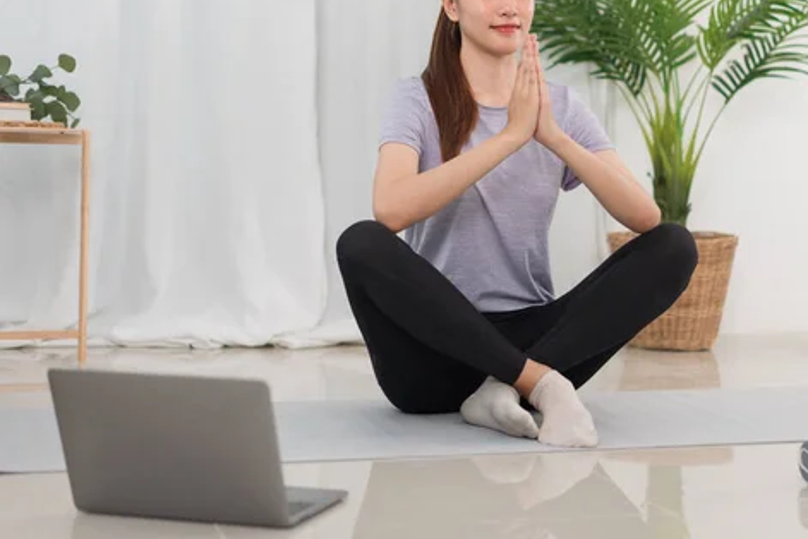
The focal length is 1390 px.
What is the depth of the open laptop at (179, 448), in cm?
165.8
